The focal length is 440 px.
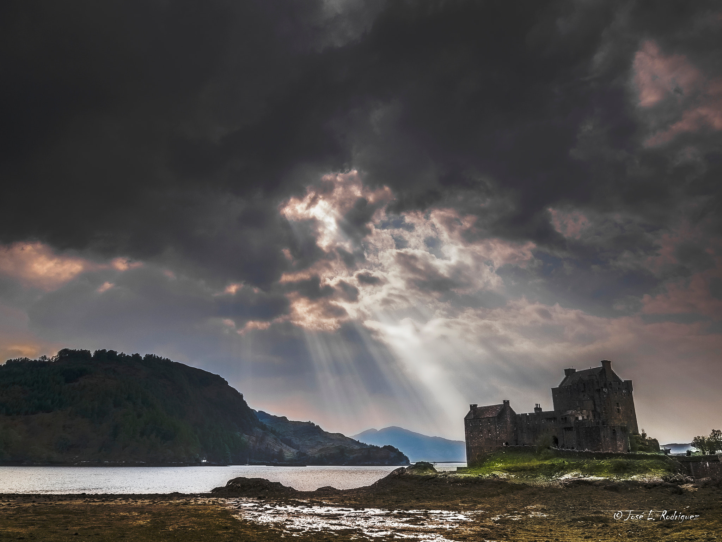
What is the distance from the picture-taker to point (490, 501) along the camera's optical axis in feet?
159

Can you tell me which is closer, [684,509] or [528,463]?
[684,509]

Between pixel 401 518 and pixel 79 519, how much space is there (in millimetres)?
26792

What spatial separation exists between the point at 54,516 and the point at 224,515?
1422cm

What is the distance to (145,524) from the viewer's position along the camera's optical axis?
34.3 m

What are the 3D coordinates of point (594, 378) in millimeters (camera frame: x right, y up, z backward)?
(41810, -19188, -78688)

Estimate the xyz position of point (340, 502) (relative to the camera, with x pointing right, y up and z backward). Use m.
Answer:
(-2.43, -27.32, -51.97)

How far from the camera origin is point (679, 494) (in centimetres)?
4431

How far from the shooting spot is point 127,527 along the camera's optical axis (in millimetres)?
32812

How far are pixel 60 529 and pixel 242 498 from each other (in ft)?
100

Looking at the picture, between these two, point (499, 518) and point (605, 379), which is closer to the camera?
point (499, 518)

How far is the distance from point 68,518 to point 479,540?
33468 mm

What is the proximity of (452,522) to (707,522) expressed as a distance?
17249 mm

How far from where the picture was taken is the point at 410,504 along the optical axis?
4881 cm

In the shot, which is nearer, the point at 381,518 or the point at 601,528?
the point at 601,528

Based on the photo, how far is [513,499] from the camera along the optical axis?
48.8m

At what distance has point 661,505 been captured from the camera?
39031 mm

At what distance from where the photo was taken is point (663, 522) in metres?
31.8

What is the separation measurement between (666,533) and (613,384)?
183 ft

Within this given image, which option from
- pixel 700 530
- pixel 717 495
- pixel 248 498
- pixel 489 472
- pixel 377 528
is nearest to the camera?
pixel 700 530

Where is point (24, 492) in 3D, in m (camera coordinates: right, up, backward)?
(-55.07, -36.19, -72.12)

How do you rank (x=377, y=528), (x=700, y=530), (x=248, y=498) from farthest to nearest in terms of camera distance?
(x=248, y=498), (x=377, y=528), (x=700, y=530)

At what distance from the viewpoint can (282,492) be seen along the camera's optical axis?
215 feet
